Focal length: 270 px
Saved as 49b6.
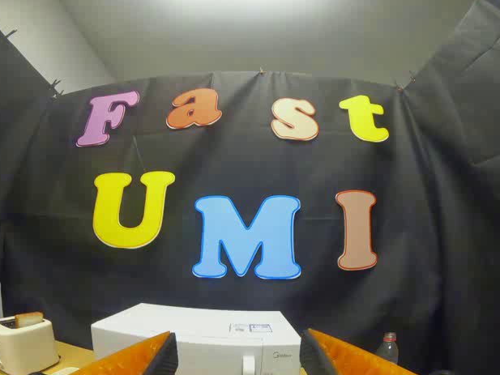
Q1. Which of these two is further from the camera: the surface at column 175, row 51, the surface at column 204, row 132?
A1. the surface at column 175, row 51

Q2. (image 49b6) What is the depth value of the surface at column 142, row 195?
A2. 88.3 centimetres

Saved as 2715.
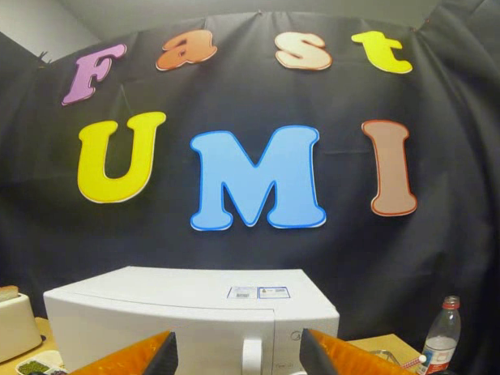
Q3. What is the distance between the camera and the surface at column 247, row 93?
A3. 74.8 centimetres

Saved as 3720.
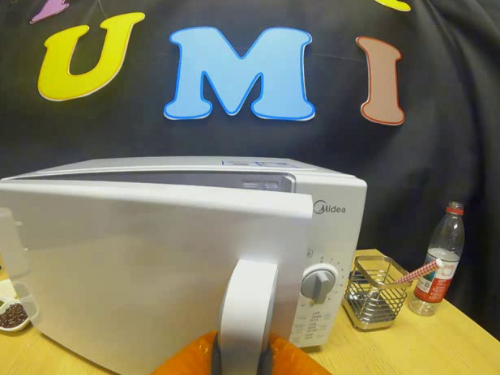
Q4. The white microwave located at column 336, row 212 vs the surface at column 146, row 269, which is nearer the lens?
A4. the surface at column 146, row 269

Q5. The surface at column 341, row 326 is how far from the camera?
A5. 31.0 centimetres

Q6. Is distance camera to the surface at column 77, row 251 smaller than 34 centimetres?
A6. yep

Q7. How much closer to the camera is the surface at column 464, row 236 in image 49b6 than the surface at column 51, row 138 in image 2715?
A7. 11.5 centimetres

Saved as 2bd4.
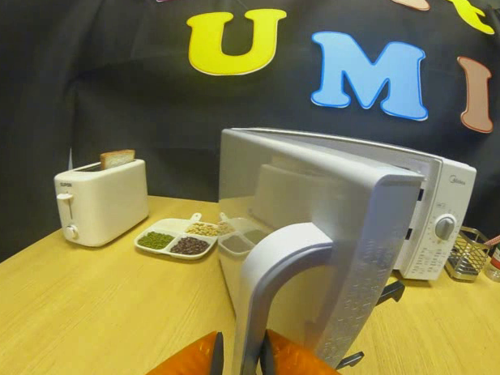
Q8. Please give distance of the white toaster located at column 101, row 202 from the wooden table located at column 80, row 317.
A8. 25.1 centimetres

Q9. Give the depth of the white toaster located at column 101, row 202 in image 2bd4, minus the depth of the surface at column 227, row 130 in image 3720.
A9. -16.4 centimetres

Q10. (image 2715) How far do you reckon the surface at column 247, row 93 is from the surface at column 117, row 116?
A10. 42.3 centimetres

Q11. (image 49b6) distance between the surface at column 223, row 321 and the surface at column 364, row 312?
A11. 48.6 centimetres

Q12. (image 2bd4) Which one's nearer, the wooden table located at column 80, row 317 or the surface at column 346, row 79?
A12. the wooden table located at column 80, row 317

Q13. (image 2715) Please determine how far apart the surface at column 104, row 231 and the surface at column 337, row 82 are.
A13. 85.9 centimetres

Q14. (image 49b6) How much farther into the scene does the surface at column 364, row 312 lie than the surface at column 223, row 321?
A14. 20.1 centimetres

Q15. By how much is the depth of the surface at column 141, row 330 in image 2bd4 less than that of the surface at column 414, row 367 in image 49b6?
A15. 29.1 centimetres

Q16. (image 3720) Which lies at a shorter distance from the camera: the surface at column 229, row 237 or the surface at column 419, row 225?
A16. the surface at column 229, row 237

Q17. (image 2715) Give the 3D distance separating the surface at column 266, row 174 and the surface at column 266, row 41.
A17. 57.4 centimetres

